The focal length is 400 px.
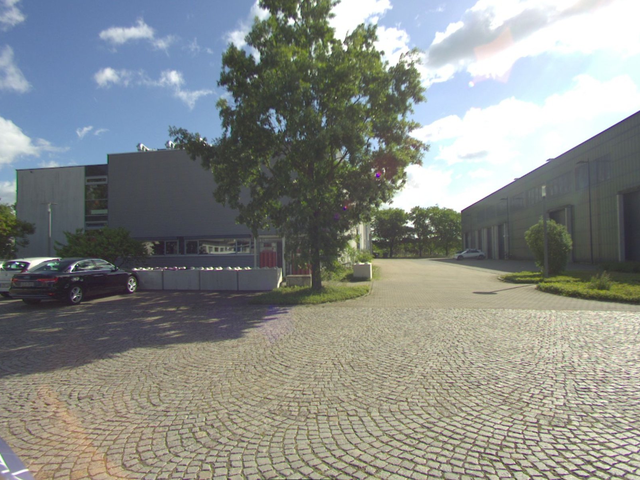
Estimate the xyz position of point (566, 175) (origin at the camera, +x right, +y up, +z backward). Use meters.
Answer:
(22.94, 5.87, -38.22)

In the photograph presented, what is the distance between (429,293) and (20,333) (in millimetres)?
11710

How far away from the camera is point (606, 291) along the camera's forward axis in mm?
11929

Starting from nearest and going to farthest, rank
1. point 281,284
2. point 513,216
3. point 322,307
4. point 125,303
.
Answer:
1. point 322,307
2. point 125,303
3. point 281,284
4. point 513,216

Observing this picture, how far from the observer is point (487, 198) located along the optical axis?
66.7 meters

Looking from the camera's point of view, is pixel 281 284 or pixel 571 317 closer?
pixel 571 317

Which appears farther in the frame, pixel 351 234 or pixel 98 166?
pixel 98 166

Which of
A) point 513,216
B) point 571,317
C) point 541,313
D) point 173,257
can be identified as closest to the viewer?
point 571,317

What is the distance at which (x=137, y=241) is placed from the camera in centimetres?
2420

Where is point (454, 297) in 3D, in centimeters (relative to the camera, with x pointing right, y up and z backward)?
(422, -176, -1276)

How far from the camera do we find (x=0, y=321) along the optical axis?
9.82m

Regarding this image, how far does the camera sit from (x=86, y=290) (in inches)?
499

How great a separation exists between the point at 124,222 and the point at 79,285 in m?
17.4

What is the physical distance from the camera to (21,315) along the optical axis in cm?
1059

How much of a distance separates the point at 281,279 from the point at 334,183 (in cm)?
426

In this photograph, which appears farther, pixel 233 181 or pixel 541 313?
pixel 233 181

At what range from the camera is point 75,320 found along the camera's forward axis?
377 inches

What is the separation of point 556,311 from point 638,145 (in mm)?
25142

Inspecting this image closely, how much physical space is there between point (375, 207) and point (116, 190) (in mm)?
23624

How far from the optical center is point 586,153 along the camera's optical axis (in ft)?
113

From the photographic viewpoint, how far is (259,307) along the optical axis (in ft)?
36.9

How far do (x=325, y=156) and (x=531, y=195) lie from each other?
145ft

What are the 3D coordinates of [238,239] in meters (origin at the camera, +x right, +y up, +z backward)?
(-5.63, 0.05, -27.26)
